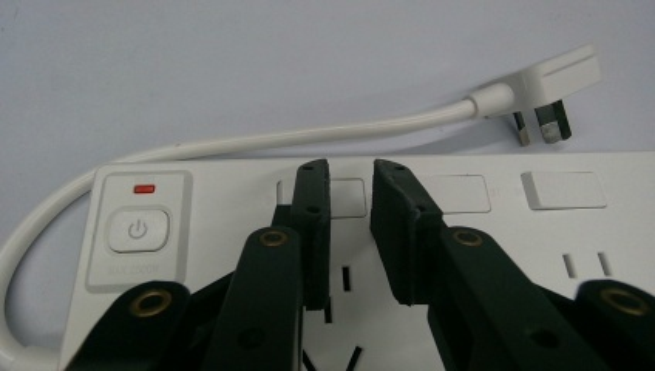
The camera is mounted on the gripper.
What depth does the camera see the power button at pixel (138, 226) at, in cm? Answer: Approx. 10.5 centimeters
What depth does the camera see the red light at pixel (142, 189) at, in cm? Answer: Approx. 11.0 centimeters
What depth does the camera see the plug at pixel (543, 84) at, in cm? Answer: Approx. 12.7 centimeters
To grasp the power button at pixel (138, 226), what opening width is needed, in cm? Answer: Approx. 1.3 centimeters
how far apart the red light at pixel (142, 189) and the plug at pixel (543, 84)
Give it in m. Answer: Approx. 0.150 meters
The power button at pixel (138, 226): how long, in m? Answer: Approx. 0.018 meters
